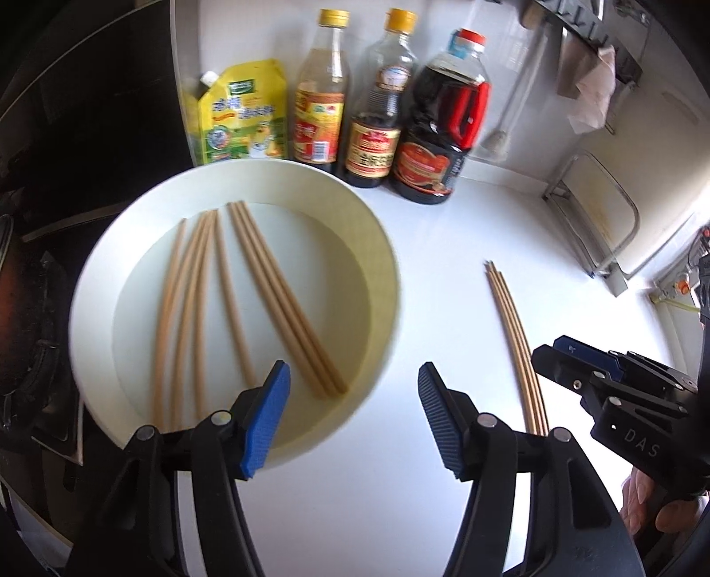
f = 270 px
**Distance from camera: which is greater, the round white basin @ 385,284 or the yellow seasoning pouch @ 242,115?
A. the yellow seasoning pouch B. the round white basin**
A

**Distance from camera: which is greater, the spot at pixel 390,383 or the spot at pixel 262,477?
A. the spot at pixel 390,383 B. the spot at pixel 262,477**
A

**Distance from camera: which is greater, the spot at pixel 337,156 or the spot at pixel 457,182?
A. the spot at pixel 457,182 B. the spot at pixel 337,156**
A

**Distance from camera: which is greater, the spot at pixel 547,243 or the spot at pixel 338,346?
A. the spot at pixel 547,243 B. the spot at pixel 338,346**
A

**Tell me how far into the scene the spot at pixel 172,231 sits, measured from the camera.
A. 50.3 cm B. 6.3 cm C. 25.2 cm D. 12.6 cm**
C

